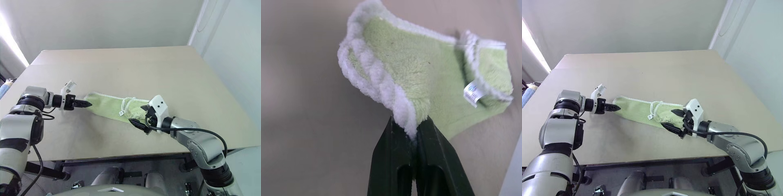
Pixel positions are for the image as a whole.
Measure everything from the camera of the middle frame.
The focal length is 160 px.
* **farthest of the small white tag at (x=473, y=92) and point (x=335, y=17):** small white tag at (x=473, y=92)
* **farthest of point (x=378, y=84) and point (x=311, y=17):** point (x=311, y=17)
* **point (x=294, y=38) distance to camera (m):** 0.106
